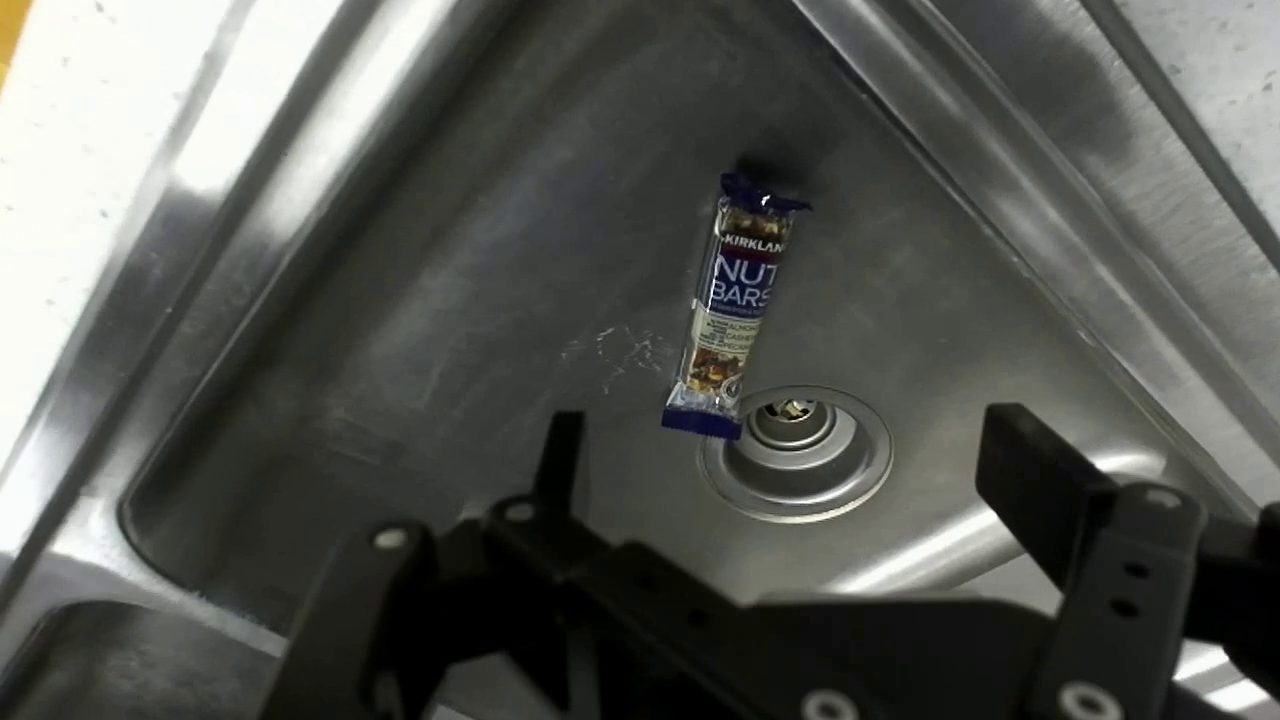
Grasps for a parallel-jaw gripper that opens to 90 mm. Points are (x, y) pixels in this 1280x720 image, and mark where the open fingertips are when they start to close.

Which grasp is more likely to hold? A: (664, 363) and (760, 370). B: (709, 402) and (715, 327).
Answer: A

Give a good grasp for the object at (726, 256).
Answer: [[672, 305], [775, 320]]

